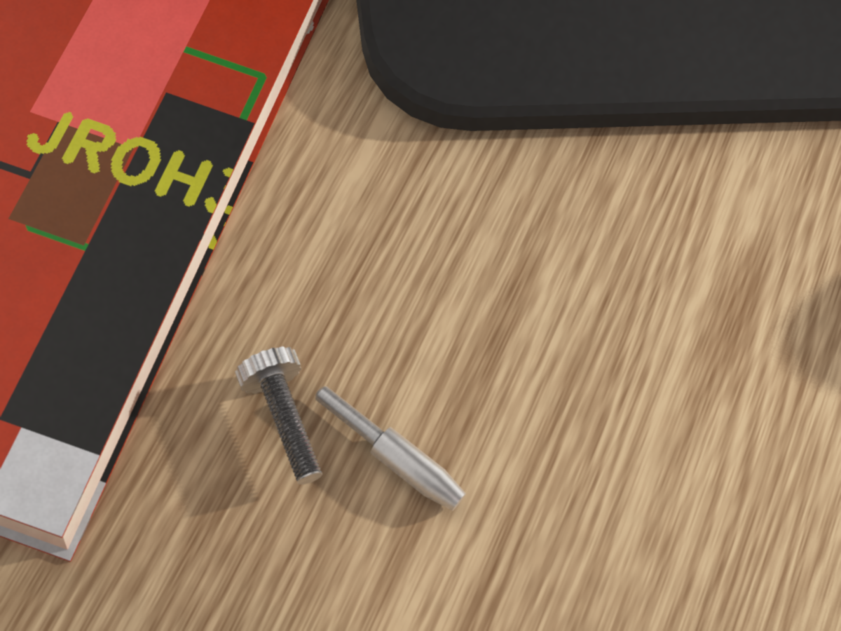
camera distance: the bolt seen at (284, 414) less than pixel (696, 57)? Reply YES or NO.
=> YES
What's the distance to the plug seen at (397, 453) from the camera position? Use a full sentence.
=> The camera sees the plug seen at (397, 453) at a depth of 31 centimetres.
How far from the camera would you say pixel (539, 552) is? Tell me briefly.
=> The photo places pixel (539, 552) at a depth of 31 centimetres.
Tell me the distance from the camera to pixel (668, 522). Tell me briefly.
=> The camera's distance to pixel (668, 522) comes out to 32 centimetres.
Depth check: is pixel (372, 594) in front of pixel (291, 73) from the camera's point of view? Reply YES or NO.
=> YES
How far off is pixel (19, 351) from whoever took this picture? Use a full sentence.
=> From the viewpoint of this photo, pixel (19, 351) is 30 centimetres away.
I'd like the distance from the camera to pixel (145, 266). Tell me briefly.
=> The camera's distance to pixel (145, 266) comes out to 31 centimetres.
